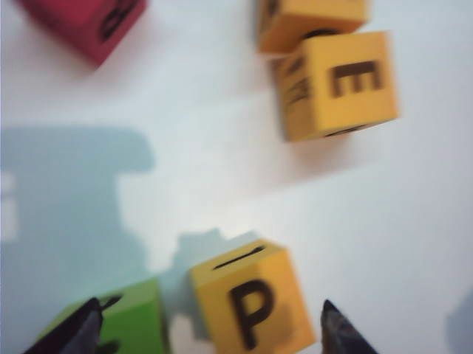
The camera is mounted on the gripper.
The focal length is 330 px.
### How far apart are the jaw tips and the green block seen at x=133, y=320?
approx. 7.7 cm

